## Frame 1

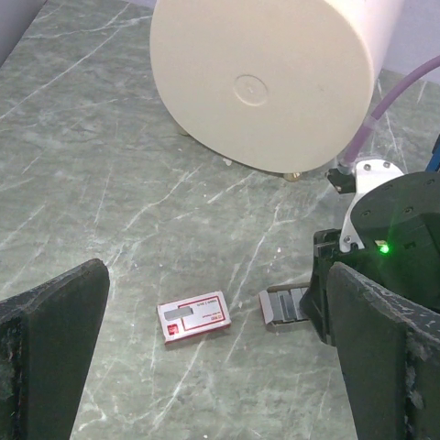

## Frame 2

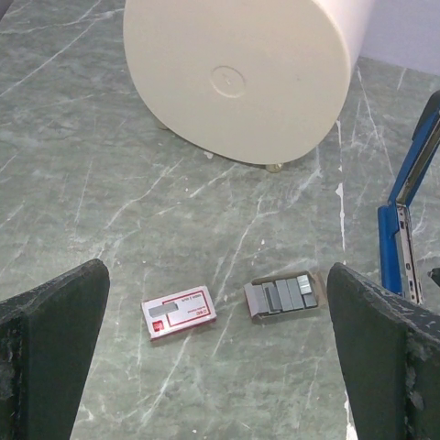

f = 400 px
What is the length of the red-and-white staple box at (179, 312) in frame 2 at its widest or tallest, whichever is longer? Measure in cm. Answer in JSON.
{"estimate_cm": 6.7}
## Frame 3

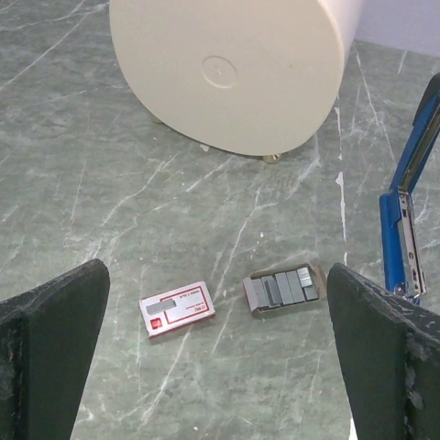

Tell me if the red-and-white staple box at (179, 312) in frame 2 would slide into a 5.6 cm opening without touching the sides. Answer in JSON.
{"estimate": true}
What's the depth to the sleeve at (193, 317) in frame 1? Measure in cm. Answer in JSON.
{"estimate_cm": 39.6}
